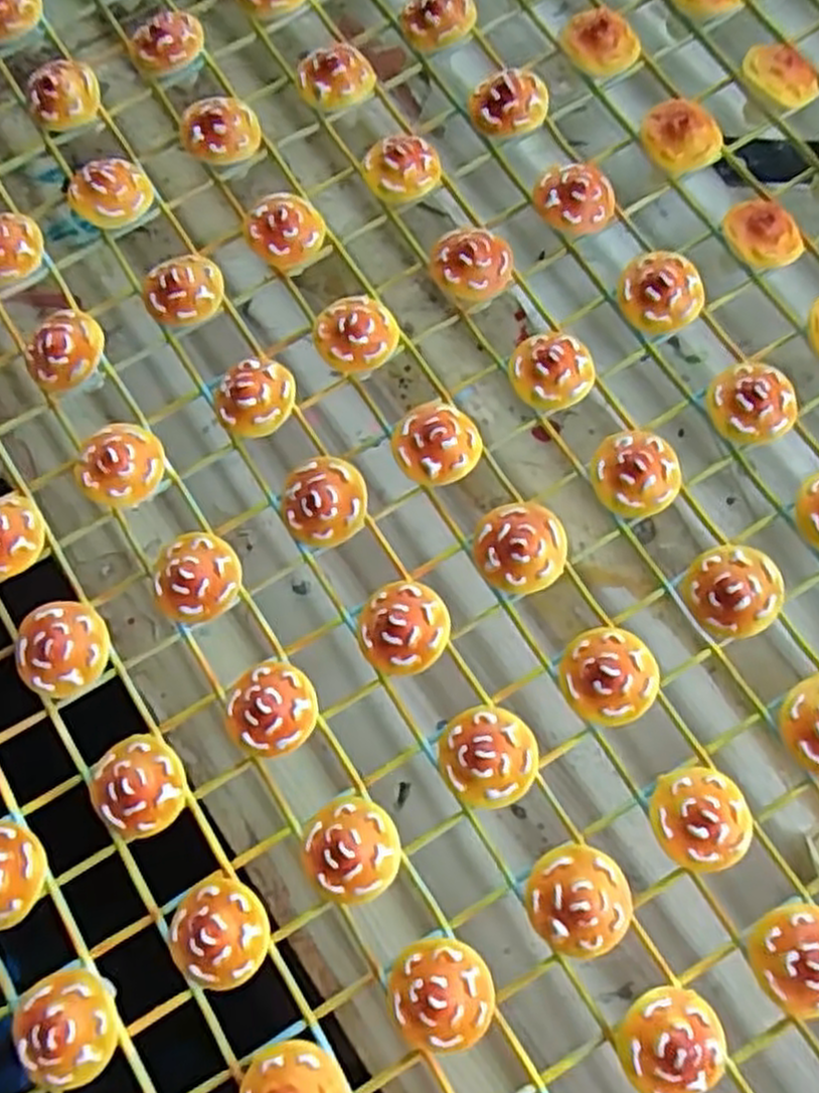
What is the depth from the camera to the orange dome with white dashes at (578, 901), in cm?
15.7
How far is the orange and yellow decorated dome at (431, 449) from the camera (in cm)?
18.0
